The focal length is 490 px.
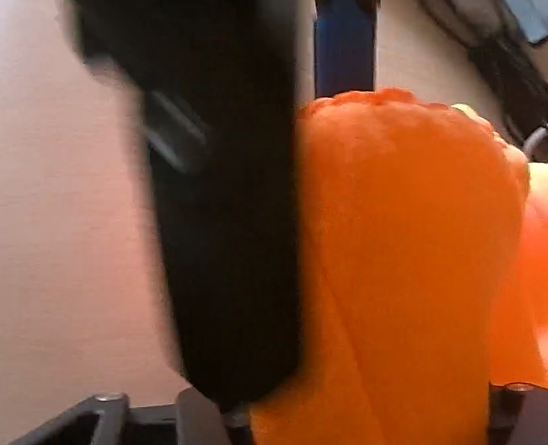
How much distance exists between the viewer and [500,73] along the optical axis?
0.434 meters

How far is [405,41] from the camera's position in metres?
0.388

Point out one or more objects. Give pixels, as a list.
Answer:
- garment (401, 276)

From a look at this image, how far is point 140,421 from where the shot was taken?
0.271 ft

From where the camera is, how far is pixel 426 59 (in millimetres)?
397

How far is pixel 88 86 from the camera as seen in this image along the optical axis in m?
0.154
